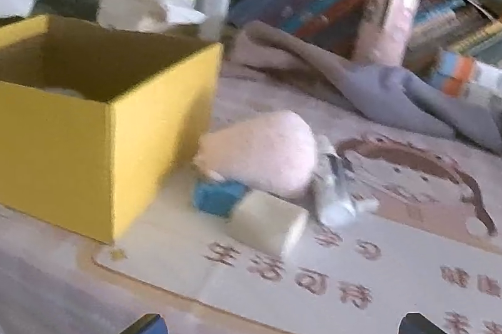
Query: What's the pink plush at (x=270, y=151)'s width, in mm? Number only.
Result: 68
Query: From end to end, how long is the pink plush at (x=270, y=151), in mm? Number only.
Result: 103
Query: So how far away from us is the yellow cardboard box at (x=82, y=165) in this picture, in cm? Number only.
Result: 31.3
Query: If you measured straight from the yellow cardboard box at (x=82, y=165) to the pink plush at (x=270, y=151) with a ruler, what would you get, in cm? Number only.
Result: 15.9
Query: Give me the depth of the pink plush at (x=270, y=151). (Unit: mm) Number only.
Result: 399
